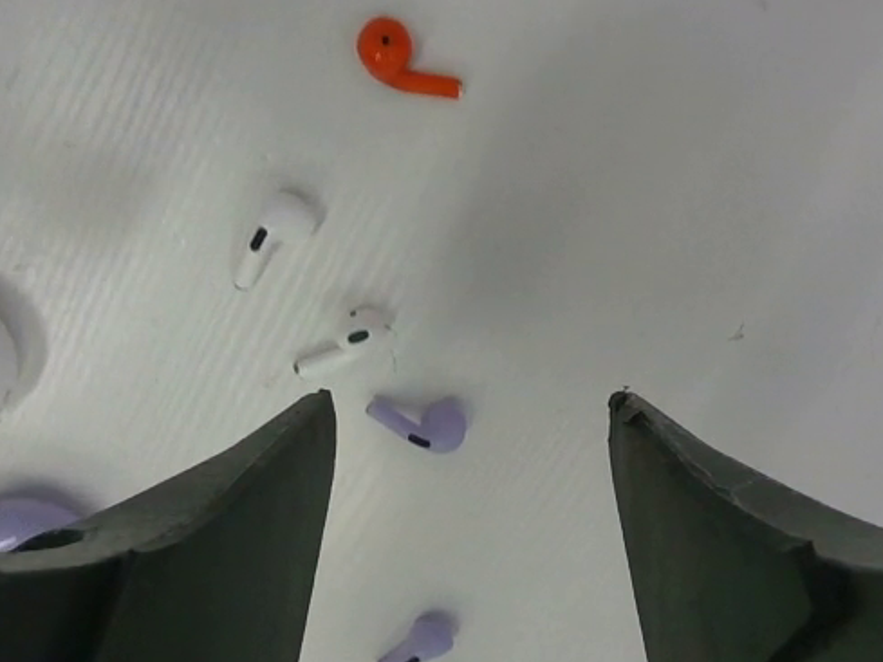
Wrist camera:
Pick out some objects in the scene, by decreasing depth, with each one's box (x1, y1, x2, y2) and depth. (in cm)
purple earbud: [367, 397, 468, 453]; 22.9 cm
white earbud: [294, 307, 394, 381]; 21.5 cm
white earbud: [235, 191, 320, 290]; 20.2 cm
orange earbud: [358, 18, 462, 99]; 19.5 cm

